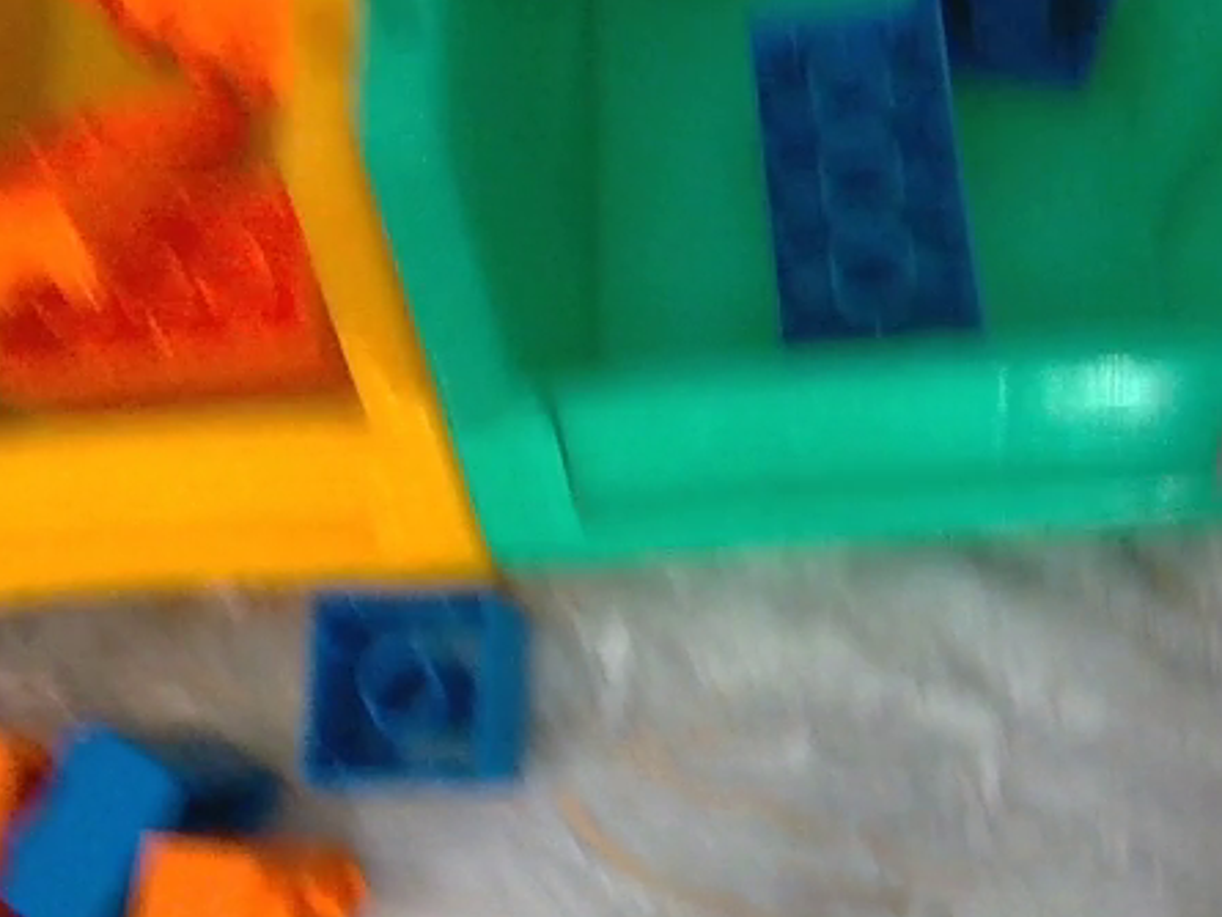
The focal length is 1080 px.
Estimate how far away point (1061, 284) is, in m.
0.18
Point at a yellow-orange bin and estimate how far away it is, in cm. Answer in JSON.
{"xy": [141, 495], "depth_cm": 16.3}
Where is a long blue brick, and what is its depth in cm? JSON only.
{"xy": [863, 174], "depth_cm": 17.0}
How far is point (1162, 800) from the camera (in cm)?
17.0
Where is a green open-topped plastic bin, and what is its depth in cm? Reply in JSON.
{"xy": [910, 440], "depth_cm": 14.6}
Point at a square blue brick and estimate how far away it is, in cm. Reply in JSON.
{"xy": [416, 687], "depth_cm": 17.5}
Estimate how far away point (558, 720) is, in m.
0.19
